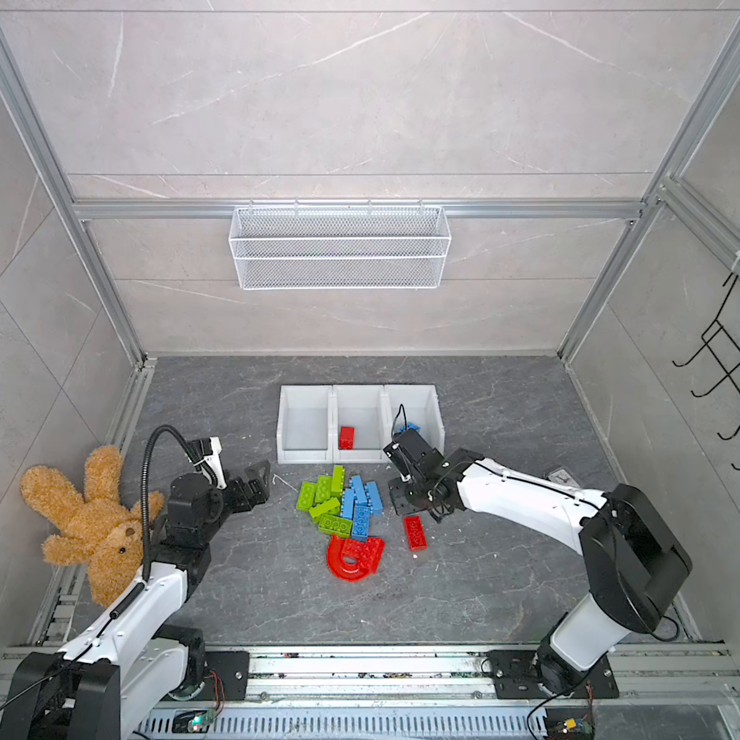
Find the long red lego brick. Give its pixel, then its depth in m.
(415, 531), 0.902 m
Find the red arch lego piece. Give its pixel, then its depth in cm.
(339, 567), 86.3 cm
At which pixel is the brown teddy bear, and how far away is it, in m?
(100, 534), 0.825 m
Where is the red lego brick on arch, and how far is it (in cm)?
(369, 552), 86.1 cm
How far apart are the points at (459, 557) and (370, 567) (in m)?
0.183
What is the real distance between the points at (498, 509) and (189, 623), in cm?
58.0
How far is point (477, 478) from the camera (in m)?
0.603
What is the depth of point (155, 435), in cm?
64.4
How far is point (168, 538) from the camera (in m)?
0.668
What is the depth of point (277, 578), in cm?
85.4
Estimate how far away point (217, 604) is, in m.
0.828
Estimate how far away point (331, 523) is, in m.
0.901
